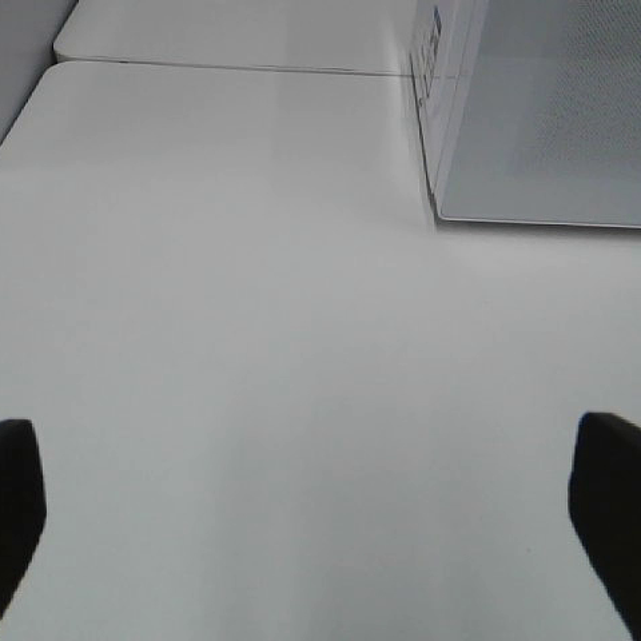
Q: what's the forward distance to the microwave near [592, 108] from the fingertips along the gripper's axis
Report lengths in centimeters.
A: The microwave near [592, 108] is 35.9 centimeters ahead.
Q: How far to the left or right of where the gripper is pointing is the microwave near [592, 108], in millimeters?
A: Looks like 197 millimeters right.
